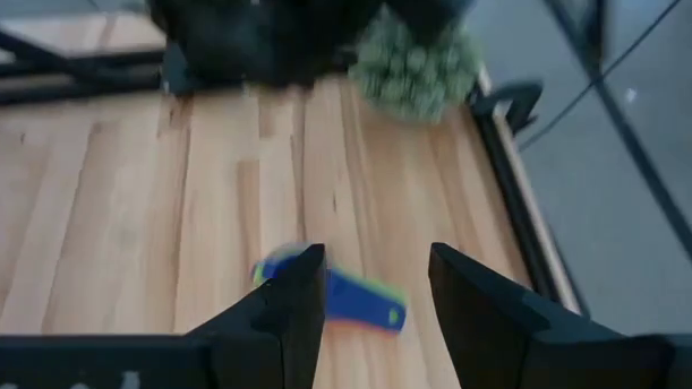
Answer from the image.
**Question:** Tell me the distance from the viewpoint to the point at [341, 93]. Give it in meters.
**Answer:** 0.528 m.

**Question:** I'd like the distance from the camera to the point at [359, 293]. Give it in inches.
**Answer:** 13.0 in.

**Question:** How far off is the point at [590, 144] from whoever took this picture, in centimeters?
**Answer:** 147.5 cm.

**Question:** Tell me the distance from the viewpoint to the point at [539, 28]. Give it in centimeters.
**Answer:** 181.5 cm.

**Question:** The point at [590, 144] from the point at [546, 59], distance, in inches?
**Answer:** 19.3 in.

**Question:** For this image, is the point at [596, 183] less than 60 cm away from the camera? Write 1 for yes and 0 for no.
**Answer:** 0

